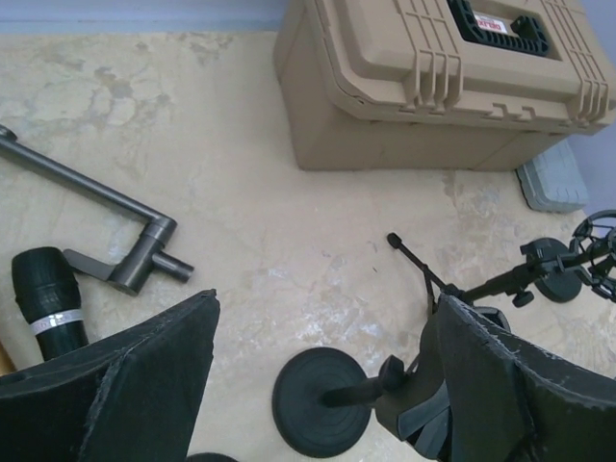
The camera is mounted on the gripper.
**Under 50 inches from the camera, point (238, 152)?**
yes

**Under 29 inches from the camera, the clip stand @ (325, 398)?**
yes

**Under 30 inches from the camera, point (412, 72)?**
yes

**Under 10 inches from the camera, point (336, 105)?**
no

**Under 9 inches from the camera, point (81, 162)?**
no

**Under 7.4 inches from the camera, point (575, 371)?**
yes

